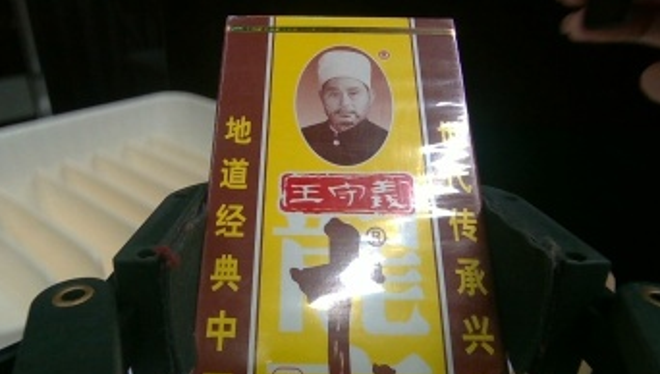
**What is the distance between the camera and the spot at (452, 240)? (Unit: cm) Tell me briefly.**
About 7.8 centimetres from the camera.

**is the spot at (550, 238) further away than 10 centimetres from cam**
nope

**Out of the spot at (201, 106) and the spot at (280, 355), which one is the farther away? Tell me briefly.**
I'd go with the spot at (201, 106).

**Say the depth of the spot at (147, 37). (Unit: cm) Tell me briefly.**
Somewhere near 196.5 centimetres.

